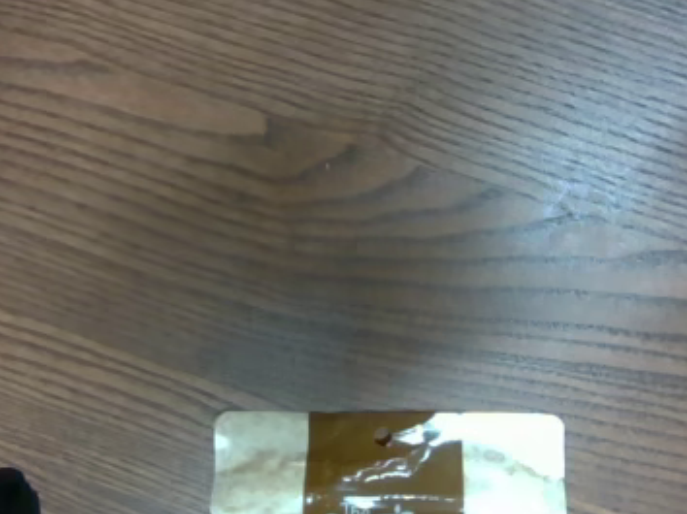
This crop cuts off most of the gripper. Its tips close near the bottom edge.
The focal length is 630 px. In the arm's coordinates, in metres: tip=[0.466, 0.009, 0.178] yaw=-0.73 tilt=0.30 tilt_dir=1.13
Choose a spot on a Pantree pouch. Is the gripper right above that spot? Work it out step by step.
Pantree pouch: at (389, 511)
Where the gripper would land: (395, 291)
Offset right in the image ≈ 0.000 m
Offset up in the image ≈ -0.093 m
Image right, in the arm's axes = (cos(yaw), sin(yaw)) = (cos(-0.73), sin(-0.73)) = (0.745, -0.667)
Image up, in the arm's axes = (-sin(yaw), cos(yaw)) = (0.667, 0.745)
Move = offset right × image right + offset up × image up = 0.000 × (0.745, -0.667) + (-0.093) × (0.667, 0.745) = (-0.062, -0.069) m
Target = tip + move = (0.466, 0.009) + (-0.062, -0.069) = (0.404, -0.060) m
Length of the move = √((-0.062)² + (-0.069)²) = 0.093 m
Lined up (within 0.02 m)? 0.093 ≥ 0.02, so no
